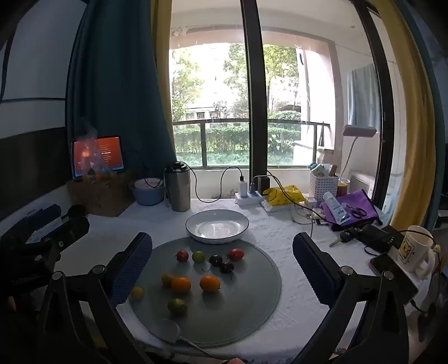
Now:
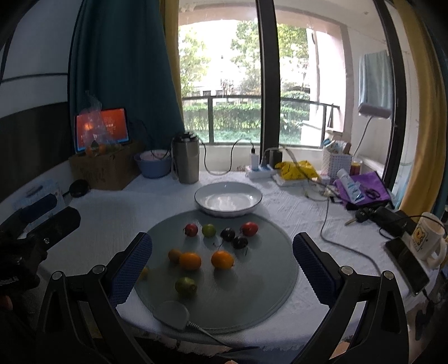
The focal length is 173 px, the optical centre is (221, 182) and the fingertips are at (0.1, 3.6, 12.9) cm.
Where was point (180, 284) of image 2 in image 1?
[172, 304]
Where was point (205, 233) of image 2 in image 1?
[195, 259]
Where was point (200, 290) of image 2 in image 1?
[190, 310]
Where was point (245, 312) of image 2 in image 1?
[231, 328]
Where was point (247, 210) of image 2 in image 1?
[235, 237]
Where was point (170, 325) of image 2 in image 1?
[164, 339]
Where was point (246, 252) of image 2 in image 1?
[232, 276]
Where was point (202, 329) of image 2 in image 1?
[192, 343]
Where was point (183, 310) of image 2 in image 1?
[175, 326]
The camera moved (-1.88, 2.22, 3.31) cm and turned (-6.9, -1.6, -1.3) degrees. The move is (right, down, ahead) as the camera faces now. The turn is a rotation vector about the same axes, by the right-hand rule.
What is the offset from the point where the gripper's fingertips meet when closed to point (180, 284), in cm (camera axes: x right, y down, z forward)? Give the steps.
Same point in image 1: (172, 304)
Lens distortion: too large to triangulate
Depth by eye ≈ 21.2 cm
Right of the camera ≈ -5.8 cm
Down from the camera ≈ 14.6 cm
From the fingertips = (right, down, depth) - fingertips = (-5.8, 14.6, 21.2) - (0.1, 3.6, 12.9) = (-5.9, 11.0, 8.3) cm
Between the fingers? no
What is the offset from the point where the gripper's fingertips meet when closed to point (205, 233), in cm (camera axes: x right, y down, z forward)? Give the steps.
Same point in image 1: (195, 259)
Lens distortion: small
Corrected for the turn = (195, 259) rotated by (6.9, 1.6, 1.3) degrees = (200, 234)
Parallax in x = 200 - 205 = -5 px, too small to triangulate
Depth by eye ≈ 33.7 cm
Right of the camera ≈ -3.1 cm
Down from the camera ≈ 10.1 cm
From the fingertips = (right, down, depth) - fingertips = (-3.1, 10.1, 33.7) - (0.1, 3.6, 12.9) = (-3.2, 6.5, 20.8) cm
Between the fingers? no
